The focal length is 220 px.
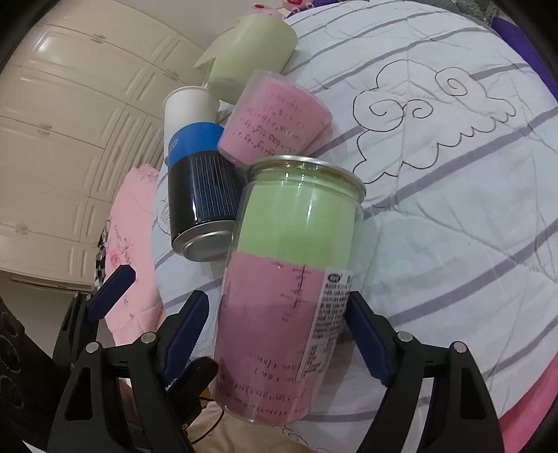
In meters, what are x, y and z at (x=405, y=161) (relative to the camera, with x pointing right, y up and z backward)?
(0.083, 0.049, -0.112)

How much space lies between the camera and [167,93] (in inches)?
51.85

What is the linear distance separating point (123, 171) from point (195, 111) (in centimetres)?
166.8

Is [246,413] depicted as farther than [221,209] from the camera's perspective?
No

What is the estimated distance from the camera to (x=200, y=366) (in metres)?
0.081

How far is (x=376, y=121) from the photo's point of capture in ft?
0.413

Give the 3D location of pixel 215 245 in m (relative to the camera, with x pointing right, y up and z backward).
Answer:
(-0.042, -0.005, -0.148)

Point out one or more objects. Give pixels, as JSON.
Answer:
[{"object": "clear green-and-pink-lined can", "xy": [293, 279]}]

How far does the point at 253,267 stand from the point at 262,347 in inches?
1.37

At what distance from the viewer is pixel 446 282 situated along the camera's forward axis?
88mm

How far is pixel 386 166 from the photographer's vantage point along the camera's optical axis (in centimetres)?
11.9

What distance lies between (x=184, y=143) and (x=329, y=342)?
174mm

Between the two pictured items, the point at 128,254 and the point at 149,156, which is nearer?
the point at 128,254

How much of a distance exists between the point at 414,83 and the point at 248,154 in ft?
0.476

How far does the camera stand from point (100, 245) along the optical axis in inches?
37.55

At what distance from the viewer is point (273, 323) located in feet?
0.274

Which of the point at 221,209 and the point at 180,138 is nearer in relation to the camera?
the point at 221,209

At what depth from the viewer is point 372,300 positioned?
11.2 centimetres
